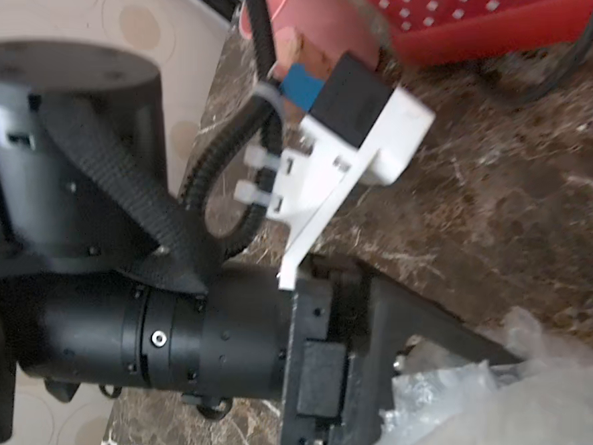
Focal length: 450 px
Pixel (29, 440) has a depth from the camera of 630 millimeters.
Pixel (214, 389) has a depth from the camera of 184 millimeters.
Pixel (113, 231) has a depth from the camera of 157 millimeters.
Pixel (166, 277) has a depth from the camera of 175 millimeters.
